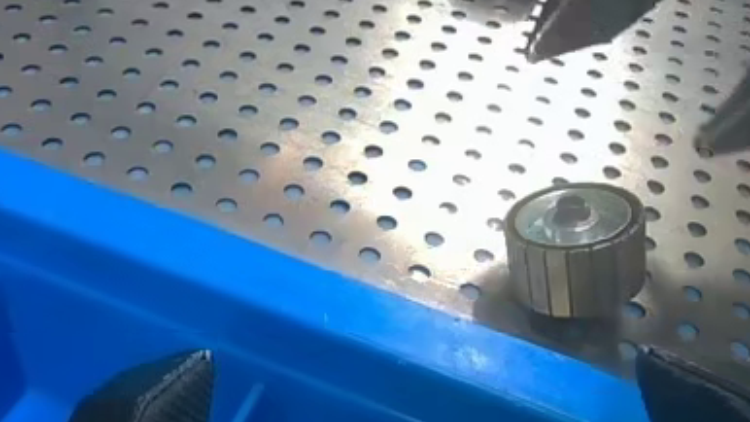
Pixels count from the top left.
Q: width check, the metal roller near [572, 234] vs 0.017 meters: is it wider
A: Yes.
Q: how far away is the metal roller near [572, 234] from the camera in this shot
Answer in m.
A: 0.20 meters.
